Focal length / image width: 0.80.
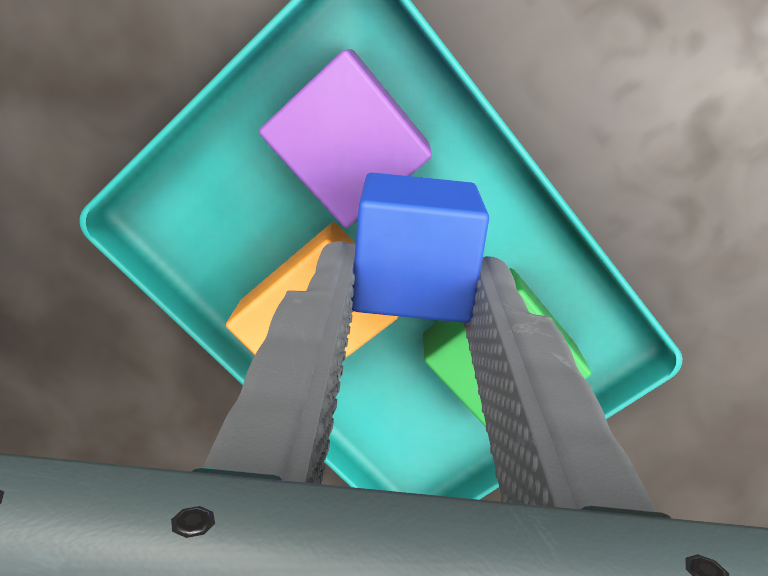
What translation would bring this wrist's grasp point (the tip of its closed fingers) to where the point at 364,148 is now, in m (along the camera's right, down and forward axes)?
(-0.017, -0.050, 0.023)

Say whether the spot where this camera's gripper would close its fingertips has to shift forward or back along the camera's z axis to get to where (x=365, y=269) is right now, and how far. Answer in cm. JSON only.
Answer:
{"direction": "back", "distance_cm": 2.3}

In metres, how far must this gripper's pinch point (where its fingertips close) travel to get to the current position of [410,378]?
0.10

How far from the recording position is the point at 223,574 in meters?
0.06

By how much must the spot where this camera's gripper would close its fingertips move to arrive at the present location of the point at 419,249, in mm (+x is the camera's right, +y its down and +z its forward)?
(1, -10, -26)

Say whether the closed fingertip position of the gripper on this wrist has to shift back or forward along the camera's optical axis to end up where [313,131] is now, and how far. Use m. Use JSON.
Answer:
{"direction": "forward", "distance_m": 0.022}

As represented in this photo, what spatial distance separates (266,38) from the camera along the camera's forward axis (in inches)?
9.02

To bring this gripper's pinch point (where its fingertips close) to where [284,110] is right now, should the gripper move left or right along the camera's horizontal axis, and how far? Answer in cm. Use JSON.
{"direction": "left", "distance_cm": 4.6}

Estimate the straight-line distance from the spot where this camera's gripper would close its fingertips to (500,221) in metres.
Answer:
0.08

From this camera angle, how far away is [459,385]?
268 mm

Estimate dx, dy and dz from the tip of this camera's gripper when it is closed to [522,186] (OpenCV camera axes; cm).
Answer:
(4.9, -4.1, 5.5)

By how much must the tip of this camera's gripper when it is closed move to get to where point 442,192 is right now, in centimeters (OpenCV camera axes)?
(0.9, -2.8, -1.4)

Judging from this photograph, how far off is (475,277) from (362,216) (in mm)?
38

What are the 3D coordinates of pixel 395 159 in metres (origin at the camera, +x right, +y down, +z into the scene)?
(0.004, -0.048, 0.233)

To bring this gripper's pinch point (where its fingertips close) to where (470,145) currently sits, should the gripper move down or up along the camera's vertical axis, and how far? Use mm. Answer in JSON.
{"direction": "up", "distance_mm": 57}

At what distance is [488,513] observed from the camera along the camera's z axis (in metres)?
0.08

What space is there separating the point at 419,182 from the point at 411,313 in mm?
44

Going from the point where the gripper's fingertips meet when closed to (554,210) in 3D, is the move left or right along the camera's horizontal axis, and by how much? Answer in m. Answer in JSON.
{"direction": "right", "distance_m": 0.064}

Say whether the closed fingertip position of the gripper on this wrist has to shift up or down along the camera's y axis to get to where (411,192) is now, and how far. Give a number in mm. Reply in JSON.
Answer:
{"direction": "up", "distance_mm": 28}

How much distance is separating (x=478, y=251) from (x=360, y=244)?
0.04 metres
